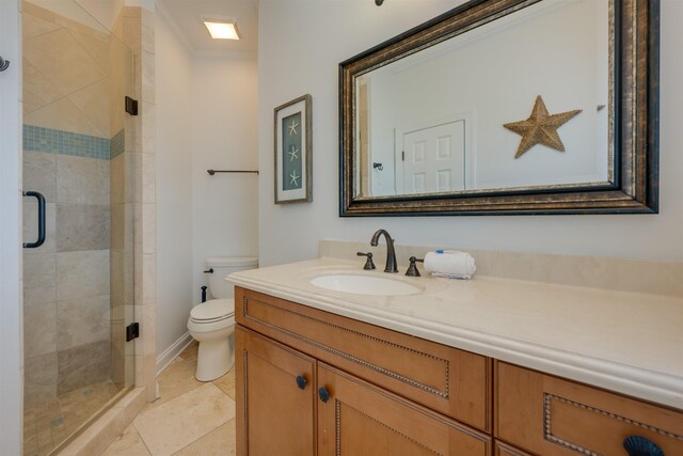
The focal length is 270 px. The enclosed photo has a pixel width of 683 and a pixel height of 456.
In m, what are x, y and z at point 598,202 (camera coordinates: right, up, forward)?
(0.70, 0.07, 0.75)

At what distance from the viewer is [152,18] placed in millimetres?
1663

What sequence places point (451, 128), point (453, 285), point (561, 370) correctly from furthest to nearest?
point (451, 128), point (453, 285), point (561, 370)

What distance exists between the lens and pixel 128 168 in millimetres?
1645

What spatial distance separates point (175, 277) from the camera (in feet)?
7.27

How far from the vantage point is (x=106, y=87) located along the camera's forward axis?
167 cm

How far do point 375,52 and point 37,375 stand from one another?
2.25 meters

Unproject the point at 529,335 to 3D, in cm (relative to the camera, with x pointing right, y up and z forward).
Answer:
(32, -18, 47)

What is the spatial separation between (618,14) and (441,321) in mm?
935

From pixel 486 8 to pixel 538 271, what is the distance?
0.89 metres

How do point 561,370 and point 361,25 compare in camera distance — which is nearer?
point 561,370

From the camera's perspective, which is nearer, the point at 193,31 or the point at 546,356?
the point at 546,356

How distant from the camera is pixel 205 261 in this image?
8.24ft

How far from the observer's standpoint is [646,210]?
69 centimetres

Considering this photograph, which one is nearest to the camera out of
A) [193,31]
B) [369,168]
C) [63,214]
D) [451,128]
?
[451,128]

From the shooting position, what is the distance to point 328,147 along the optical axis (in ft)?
4.72

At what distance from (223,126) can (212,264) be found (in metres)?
1.28

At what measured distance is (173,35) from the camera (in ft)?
7.11

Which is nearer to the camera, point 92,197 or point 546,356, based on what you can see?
point 546,356

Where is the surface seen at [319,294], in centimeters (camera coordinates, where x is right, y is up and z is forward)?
(-6, -18, 75)

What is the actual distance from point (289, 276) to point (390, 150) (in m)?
0.69

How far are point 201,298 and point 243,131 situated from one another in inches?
62.8

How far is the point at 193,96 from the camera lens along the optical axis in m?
2.50
